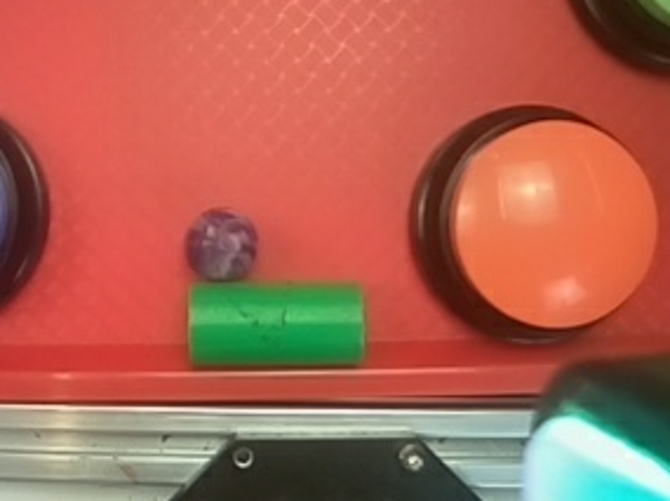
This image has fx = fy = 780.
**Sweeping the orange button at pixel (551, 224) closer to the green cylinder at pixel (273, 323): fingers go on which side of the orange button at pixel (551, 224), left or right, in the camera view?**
right

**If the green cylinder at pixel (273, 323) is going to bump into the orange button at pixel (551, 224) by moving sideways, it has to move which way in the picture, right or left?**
right

